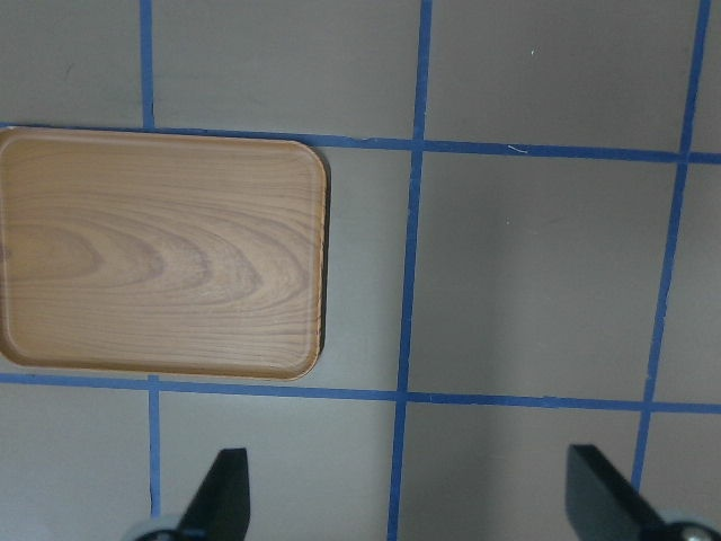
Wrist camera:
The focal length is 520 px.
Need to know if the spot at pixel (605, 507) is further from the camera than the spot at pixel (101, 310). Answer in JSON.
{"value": false}

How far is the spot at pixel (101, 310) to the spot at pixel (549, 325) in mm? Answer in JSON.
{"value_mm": 429}

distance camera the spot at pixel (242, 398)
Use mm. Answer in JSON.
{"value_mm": 516}

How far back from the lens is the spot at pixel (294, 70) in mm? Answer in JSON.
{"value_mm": 466}

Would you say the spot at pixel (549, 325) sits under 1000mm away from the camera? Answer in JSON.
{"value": true}

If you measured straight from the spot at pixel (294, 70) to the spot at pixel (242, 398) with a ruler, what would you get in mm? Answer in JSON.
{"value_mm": 314}

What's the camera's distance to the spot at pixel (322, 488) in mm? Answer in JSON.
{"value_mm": 531}

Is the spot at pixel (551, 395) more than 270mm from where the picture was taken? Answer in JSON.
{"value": true}

